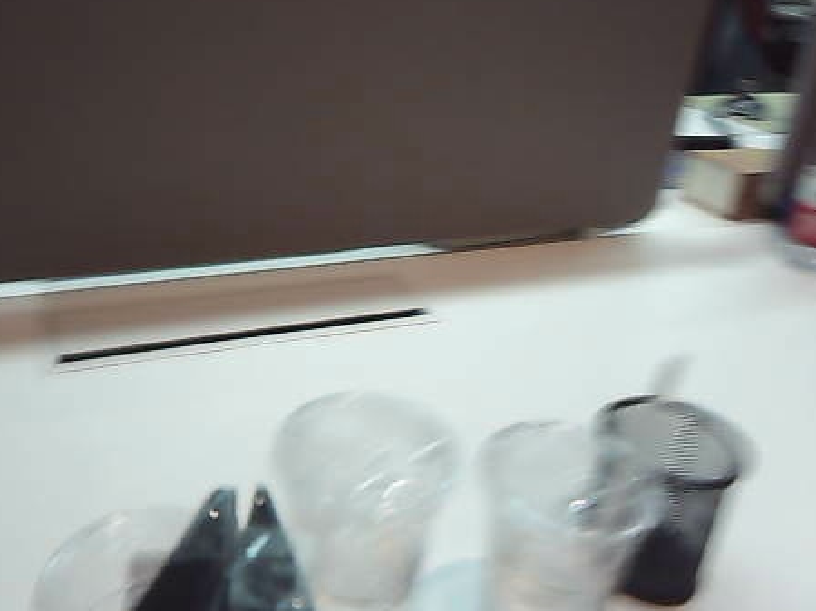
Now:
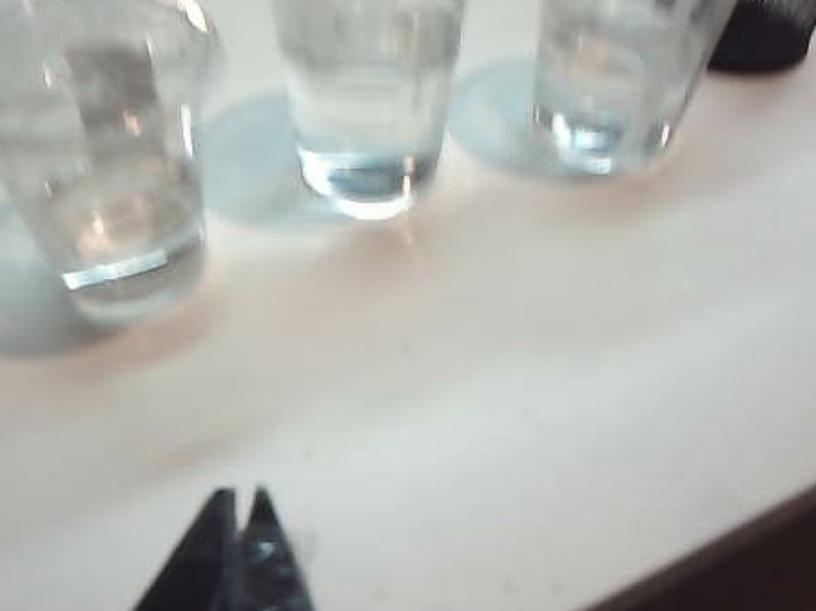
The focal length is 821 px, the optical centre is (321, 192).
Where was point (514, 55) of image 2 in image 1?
[469, 555]
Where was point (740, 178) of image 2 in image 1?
out of view
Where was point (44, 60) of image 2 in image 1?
[118, 570]
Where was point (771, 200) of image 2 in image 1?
out of view
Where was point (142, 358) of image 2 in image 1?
out of view
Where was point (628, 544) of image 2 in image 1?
out of view
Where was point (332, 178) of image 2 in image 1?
out of view
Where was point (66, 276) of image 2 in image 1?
out of view
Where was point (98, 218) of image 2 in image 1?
out of view
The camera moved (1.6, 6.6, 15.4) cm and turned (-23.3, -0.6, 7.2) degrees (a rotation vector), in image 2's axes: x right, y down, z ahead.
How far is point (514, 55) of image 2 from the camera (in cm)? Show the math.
Match in image 1: (469, 555)
Lens distortion: small
With the camera's turn undone = (469, 555) rotated by (23.3, 0.6, -7.2) degrees = (486, 181)
Parallax in y = 181 − 55 = 126 px
Pixels from centre = 181 − 192 = -11 px
Depth = (focal length × move down − pixels from centre × move ahead) / parallax = (821 × 6.6 − (-11) × 15.4) / 126 = (5418.6 − (-169.4)) / 126 = 5588 / 126 = 44.3 cm
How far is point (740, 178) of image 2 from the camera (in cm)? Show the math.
Match in image 1: out of view, so can't triangulate
Depth ≈ 37.3 cm
